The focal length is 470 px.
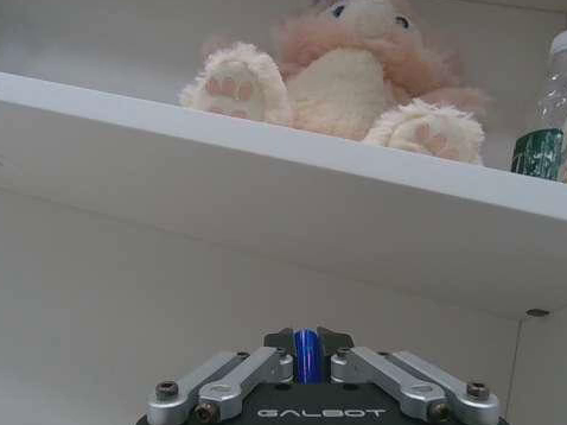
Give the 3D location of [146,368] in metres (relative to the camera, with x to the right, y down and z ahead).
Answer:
(-0.132, 0.151, 0.440)

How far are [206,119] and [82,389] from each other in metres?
0.334

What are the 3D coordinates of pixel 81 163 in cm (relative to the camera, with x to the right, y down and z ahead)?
(-14.7, -3.6, 33.9)

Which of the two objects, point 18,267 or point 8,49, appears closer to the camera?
point 18,267

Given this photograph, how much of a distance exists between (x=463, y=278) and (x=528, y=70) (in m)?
0.284

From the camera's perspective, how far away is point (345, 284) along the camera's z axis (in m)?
0.445

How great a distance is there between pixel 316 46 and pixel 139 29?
270 mm

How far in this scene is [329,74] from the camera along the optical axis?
0.386 meters

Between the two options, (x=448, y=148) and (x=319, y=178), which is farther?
(x=448, y=148)

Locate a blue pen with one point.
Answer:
[306, 359]

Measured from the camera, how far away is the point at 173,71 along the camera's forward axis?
1.813 feet

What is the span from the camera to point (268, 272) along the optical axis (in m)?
0.458

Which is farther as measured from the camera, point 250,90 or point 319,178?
point 250,90

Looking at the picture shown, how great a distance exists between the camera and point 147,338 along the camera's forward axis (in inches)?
17.71

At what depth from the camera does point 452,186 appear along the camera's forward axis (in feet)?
0.708

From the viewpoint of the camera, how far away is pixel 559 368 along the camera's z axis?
1.038 ft

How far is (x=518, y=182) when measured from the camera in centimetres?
21.2

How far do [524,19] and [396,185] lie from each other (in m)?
0.413
